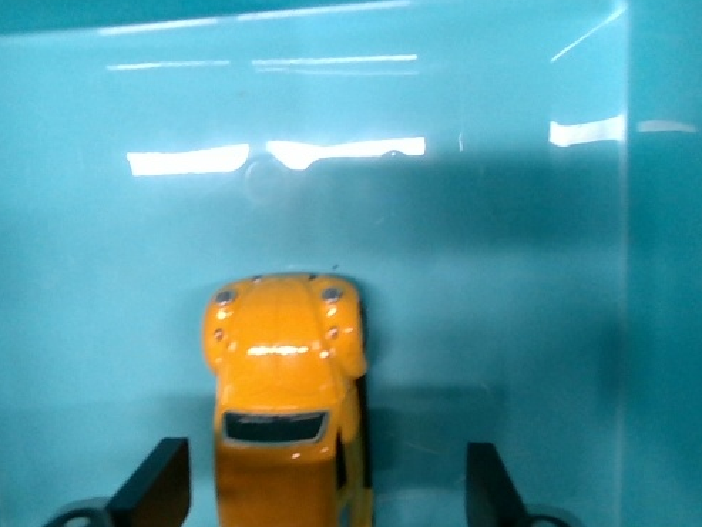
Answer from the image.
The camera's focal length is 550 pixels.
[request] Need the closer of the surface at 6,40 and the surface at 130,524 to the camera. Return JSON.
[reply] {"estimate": "surface at 130,524"}
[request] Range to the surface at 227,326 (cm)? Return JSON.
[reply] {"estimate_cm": 16.7}
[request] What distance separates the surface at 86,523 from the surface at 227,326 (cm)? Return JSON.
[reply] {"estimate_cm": 6.9}
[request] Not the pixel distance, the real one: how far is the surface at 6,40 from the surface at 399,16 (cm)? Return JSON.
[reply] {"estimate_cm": 12.3}
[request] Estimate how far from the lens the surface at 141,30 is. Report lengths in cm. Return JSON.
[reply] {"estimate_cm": 17.1}
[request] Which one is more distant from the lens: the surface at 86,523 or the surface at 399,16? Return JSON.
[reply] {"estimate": "surface at 399,16"}
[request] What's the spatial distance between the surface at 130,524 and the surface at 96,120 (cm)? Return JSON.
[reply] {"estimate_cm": 12.2}
